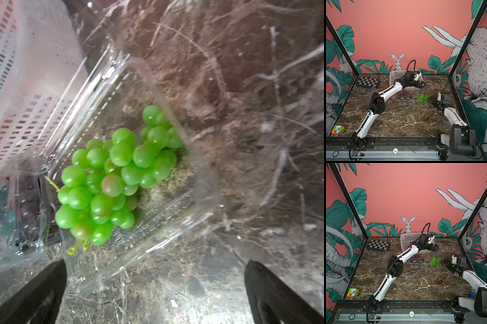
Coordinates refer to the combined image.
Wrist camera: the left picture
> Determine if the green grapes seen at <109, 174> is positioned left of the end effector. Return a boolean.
True
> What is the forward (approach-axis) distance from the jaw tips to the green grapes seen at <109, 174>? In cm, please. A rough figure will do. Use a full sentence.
Depth-wise, along the approach, the green grapes seen at <109, 174> lies in front of the fingers by 8 centimetres.
